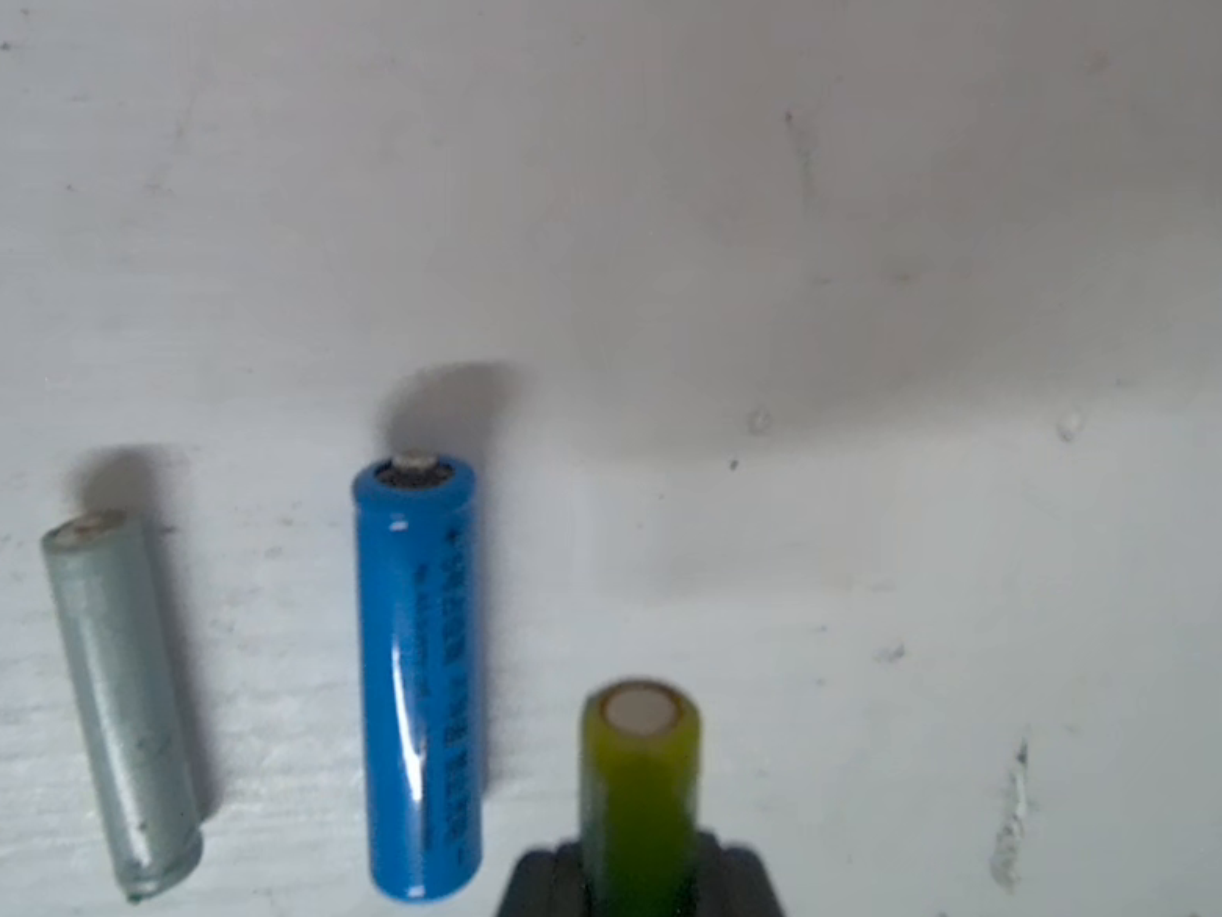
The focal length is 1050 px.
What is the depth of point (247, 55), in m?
0.115
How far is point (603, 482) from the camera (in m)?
0.129
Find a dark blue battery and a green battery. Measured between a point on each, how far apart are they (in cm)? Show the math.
Dark blue battery: at (407, 495), depth ≈ 11.5 cm
Green battery: at (637, 723), depth ≈ 8.3 cm
Difference across the image ≈ 2.7 cm
Depth difference = 11.5 - 8.3 = 3.2 cm
Total distance = sqrt(difference across the image^2 + depth difference^2) = sqrt(2.7^2 + 3.2^2) = 4.2 cm
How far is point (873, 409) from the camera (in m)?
0.130
